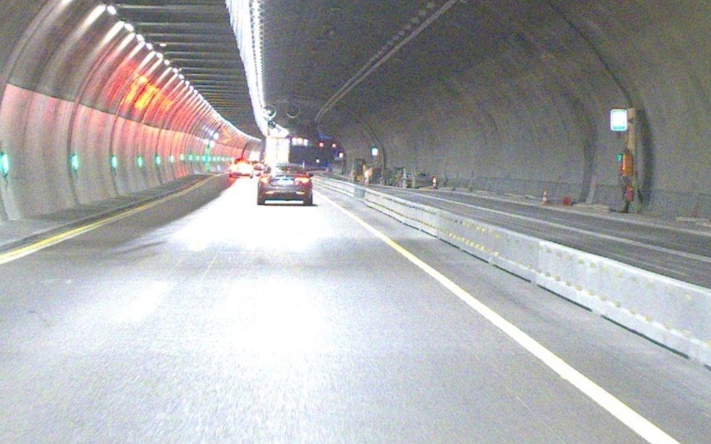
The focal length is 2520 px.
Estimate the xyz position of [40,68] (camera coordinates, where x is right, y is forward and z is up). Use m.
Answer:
(-6.98, 55.51, 3.37)

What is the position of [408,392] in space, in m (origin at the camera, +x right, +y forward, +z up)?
(0.35, 16.72, -1.12)

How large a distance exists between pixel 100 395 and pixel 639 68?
58.1 m

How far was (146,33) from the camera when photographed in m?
74.7

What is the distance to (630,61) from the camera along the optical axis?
7329 cm

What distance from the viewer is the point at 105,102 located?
248ft

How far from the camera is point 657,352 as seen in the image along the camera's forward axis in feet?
65.4

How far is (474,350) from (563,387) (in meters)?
3.24

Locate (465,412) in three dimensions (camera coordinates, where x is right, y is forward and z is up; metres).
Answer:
(0.67, 15.23, -1.15)

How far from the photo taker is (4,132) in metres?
51.6

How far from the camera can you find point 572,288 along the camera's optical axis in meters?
29.3

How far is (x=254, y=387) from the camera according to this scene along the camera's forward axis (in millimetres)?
16712

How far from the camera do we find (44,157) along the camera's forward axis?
6005 cm

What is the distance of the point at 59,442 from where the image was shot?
1349 cm

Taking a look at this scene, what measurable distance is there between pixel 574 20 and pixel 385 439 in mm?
63874
